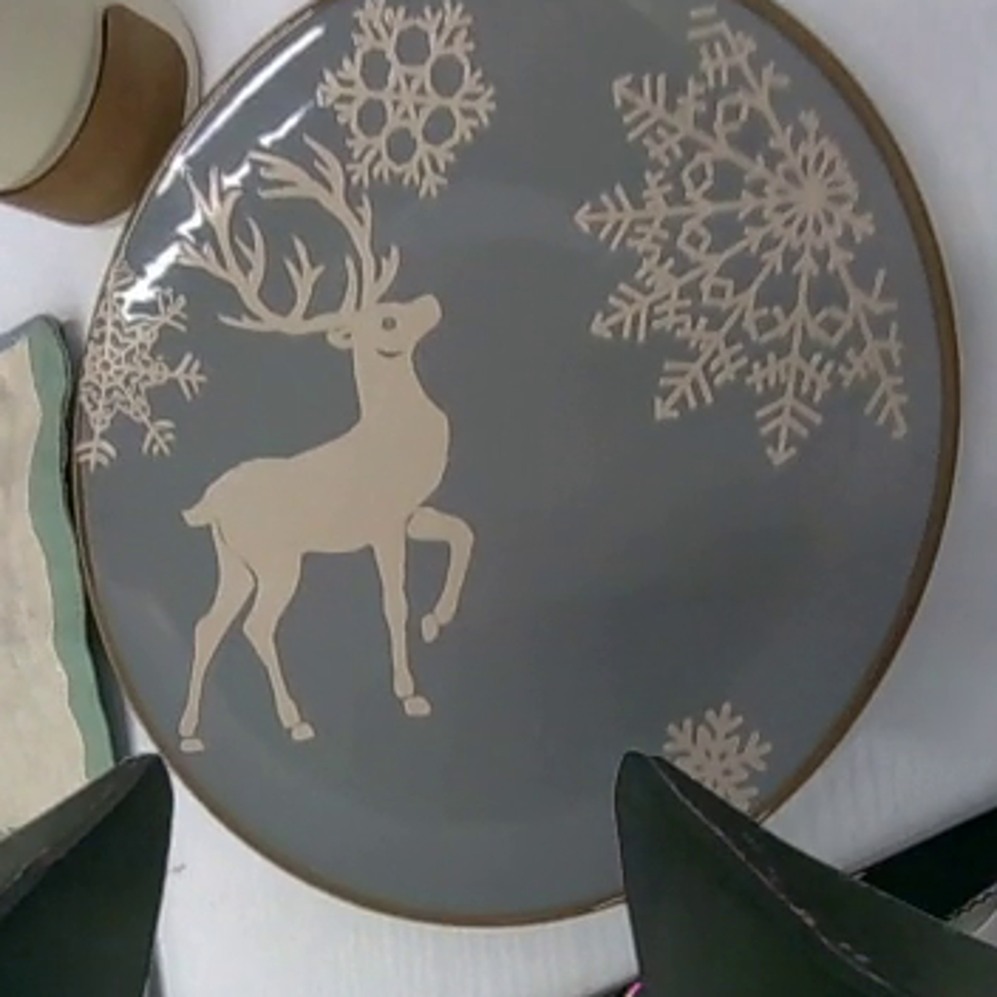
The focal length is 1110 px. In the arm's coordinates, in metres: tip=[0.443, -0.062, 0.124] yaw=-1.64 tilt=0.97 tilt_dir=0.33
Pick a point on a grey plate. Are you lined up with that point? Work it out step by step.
Grey plate: at (525, 290)
Spot straight below the gripper: (628, 731)
Offset right in the image ≈ -0.024 m
Offset up in the image ≈ 0.097 m
Image right, in the arm's axes = (cos(yaw), sin(yaw)) = (cos(-1.64), sin(-1.64)) = (-0.069, -0.998)
Image up, in the arm's axes = (-sin(yaw), cos(yaw)) = (0.998, -0.069)
Move = offset right · image right + offset up · image up = -0.024 · (-0.069, -0.998) + 0.097 · (0.998, -0.069) = (0.098, 0.017) m
Goal = tip + move = (0.443, -0.062) + (0.098, 0.017) = (0.541, -0.045) m
Distance to move = √(0.098² + 0.017²) = 0.099 m
Lined up (within 0.02 m)? 0.099 ≥ 0.02, so no
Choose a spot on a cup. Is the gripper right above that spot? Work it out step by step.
Cup: at (35, 89)
Spot straight below the gripper: (628, 731)
Offset right in the image ≈ -0.124 m
Offset up in the image ≈ 0.147 m
Image right, in the arm's axes = (cos(yaw), sin(yaw)) = (cos(-1.64), sin(-1.64)) = (-0.069, -0.998)
Image up, in the arm's axes = (-sin(yaw), cos(yaw)) = (0.998, -0.069)
Move = offset right · image right + offset up · image up = -0.124 · (-0.069, -0.998) + 0.147 · (0.998, -0.069) = (0.155, 0.114) m
Goal = tip + move = (0.443, -0.062) + (0.155, 0.114) = (0.598, 0.052) m
Distance to move = √(0.155² + 0.114²) = 0.192 m
Lined up (within 0.02 m)? 0.192 ≥ 0.02, so no
